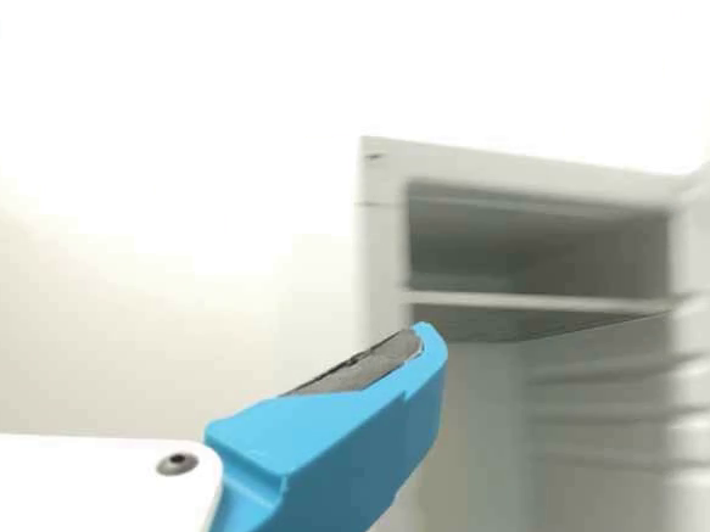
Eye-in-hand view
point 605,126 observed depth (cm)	41
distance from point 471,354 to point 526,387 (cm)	4
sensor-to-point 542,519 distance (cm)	34
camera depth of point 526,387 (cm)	36
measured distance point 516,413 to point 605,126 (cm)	22
